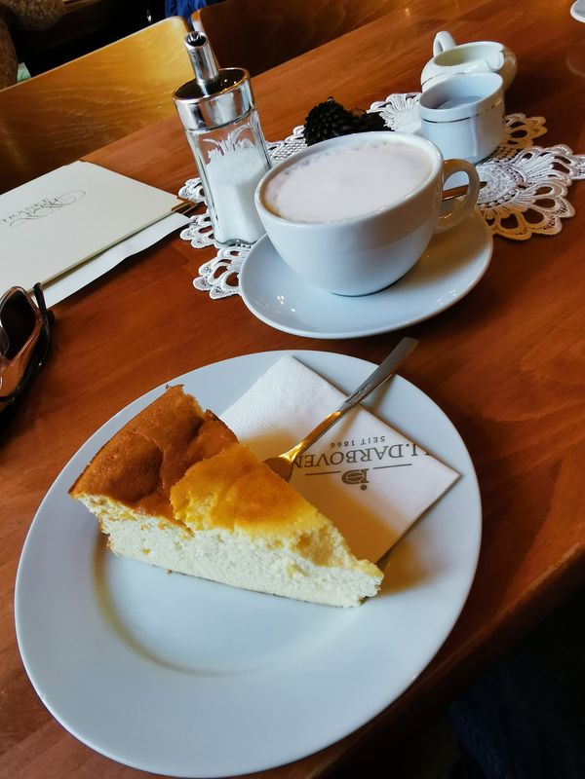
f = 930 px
Out of the glass sugar shaker and the white coffee cup at pixel x=345, y=221, the one that is bigger in person is the glass sugar shaker.
The real width of the slice of cheesecake is roughly 0.065 m.
The camera sees the white napkin at pixel x=340, y=458 at a depth of 0.451 m.
The overall length of the slice of cheesecake works out to 0.145 m.
The glass sugar shaker at pixel x=223, y=141 lies at a distance from the slice of cheesecake at pixel x=215, y=509 of about 0.286 m.
Along the camera's viewing axis, the white saucer is 0.517 m out.
